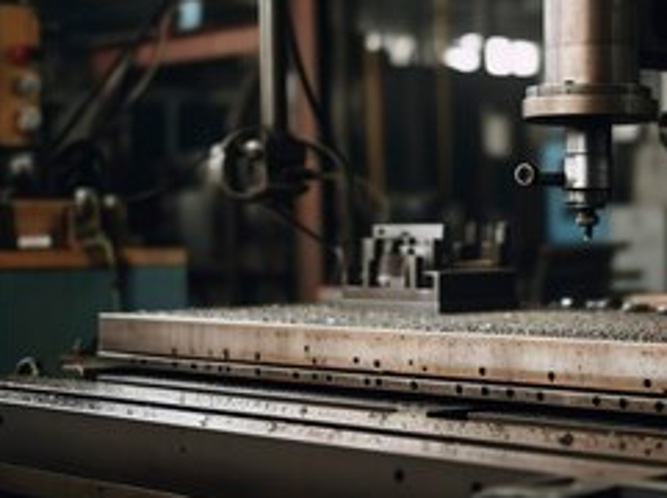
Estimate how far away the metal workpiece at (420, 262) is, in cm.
160.1
